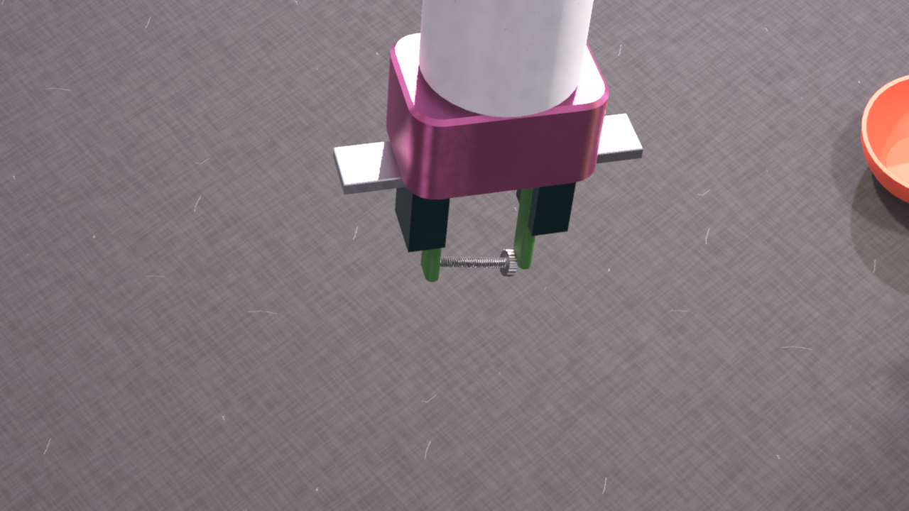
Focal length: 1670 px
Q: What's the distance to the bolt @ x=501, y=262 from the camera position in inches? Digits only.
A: 28.9
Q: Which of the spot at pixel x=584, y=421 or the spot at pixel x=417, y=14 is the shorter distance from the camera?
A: spot at pixel x=584, y=421
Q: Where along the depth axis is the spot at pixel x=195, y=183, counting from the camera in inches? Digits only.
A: 46.8
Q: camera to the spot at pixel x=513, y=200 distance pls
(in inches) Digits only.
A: 46.5
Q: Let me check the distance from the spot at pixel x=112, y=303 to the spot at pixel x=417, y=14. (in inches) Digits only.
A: 13.0
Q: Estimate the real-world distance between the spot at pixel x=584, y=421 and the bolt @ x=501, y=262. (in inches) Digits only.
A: 14.7
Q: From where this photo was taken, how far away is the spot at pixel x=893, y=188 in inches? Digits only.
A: 45.0
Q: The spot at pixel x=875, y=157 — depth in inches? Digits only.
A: 45.0
